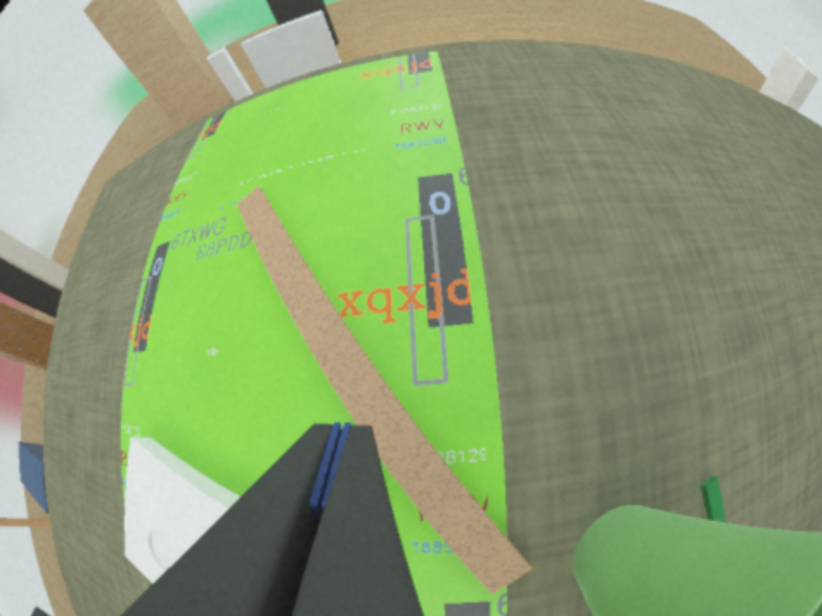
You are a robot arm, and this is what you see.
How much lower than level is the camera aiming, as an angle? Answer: 68°.
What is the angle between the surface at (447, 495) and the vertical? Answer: 90°.
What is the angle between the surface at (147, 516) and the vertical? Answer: 90°.
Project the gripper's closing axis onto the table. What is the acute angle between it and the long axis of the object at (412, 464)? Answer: 54°.
